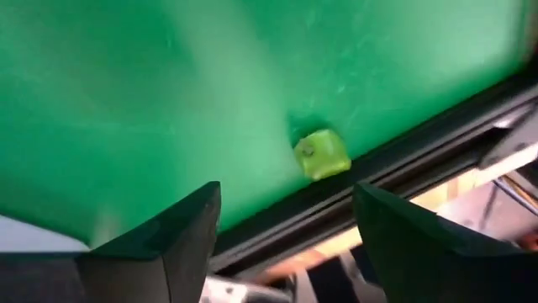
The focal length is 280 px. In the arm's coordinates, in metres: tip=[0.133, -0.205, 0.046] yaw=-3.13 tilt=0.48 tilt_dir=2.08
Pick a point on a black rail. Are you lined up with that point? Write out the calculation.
Black rail: at (396, 164)
Spot straight below the gripper: (262, 111)
Offset right in the picture ≈ 0.097 m
Offset up in the picture ≈ -0.058 m
Picture right, in the arm's axes = (cos(yaw), sin(yaw)) = (cos(-3.13), sin(-3.13)) = (-1.000, -0.012)
Picture up, in the arm's axes = (-sin(yaw), cos(yaw)) = (0.012, -1.000)
Move = offset right × picture right + offset up × picture up = 0.097 × (-1.000, -0.012) + (-0.058) × (0.012, -1.000) = (-0.098, 0.057) m
Target = tip + move = (0.133, -0.205) + (-0.098, 0.057) = (0.035, -0.148) m
Length of the move = √((-0.098)² + 0.057²) = 0.113 m
Lined up (within 0.02 m)? 0.113 ≥ 0.02, so no
